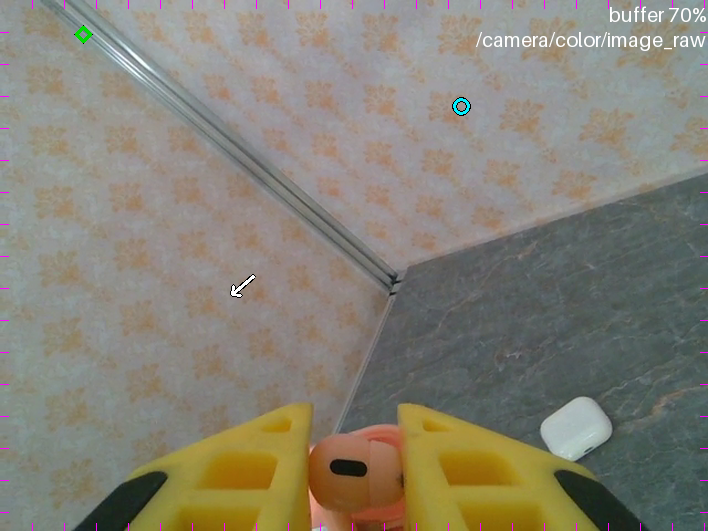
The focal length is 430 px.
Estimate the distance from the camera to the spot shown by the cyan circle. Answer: 554 mm or so.
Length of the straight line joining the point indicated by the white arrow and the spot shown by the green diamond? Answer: Straight line: 471 mm.
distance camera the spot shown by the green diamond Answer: It's about 674 mm away.
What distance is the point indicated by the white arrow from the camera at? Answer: It's 727 mm away.
